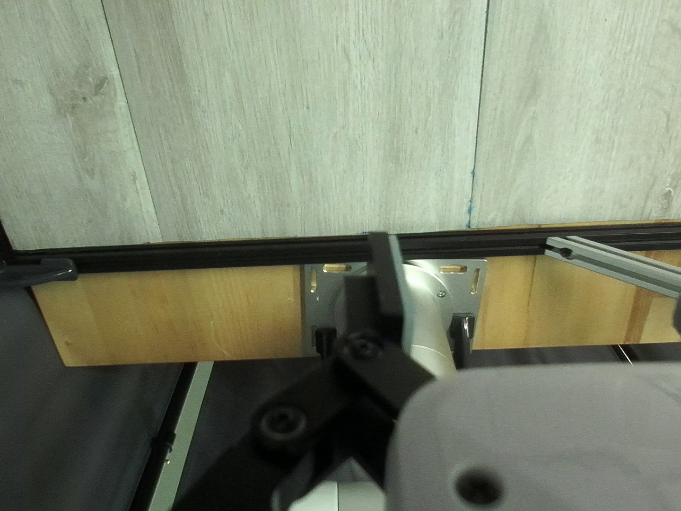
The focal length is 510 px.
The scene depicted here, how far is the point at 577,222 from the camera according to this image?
0.50 meters

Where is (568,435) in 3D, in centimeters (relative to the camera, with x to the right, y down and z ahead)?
(3.2, 2.5, 7.2)

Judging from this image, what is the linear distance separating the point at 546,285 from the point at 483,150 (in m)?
0.17

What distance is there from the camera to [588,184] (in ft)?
1.58

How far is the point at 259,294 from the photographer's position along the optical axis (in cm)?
54.4

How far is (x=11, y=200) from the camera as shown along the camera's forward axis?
1.605ft

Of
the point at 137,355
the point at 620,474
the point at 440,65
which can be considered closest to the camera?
the point at 620,474

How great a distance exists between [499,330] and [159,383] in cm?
51.3

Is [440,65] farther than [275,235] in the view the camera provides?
No

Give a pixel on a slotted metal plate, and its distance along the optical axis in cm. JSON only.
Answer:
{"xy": [319, 299], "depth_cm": 54.1}

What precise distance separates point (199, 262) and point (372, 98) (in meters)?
0.23

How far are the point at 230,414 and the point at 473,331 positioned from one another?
423mm

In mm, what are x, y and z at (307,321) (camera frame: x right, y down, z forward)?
(-37, 73, 558)

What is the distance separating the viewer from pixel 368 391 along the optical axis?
9.8cm

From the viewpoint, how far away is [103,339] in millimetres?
577

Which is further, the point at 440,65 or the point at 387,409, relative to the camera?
the point at 440,65

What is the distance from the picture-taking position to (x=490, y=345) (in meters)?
0.58

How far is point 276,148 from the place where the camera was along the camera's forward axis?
1.524 feet
